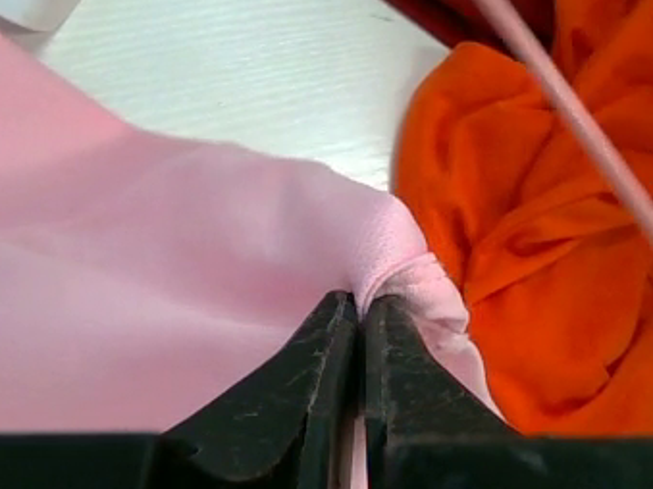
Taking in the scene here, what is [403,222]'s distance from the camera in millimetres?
157

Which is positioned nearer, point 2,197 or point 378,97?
point 2,197

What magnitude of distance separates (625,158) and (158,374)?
0.205m

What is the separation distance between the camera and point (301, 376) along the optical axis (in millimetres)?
100

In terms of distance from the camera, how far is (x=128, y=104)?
295 millimetres

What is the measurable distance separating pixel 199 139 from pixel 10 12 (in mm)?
78

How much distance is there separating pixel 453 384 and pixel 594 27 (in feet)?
0.922

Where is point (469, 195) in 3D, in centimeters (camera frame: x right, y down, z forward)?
(6.0, -2.1, 31.2)

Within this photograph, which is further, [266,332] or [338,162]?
[338,162]

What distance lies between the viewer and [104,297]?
0.797 ft

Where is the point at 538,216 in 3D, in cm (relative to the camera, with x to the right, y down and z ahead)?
(8.7, -1.1, 30.4)

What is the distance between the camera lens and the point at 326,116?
32.4cm

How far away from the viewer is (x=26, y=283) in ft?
0.800

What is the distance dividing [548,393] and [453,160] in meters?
0.102

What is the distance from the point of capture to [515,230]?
0.307 meters

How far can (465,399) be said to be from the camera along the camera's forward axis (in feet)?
0.295

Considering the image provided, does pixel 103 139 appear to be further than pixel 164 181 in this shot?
Yes

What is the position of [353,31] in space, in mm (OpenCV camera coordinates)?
(13, -97, 342)

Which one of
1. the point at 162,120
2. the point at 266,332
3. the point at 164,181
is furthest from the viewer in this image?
the point at 162,120

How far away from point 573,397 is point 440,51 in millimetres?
171

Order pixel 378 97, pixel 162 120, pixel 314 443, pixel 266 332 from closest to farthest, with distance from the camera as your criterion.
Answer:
1. pixel 314 443
2. pixel 266 332
3. pixel 162 120
4. pixel 378 97

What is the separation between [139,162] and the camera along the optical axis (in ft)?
0.880

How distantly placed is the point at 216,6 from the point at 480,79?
0.385 feet
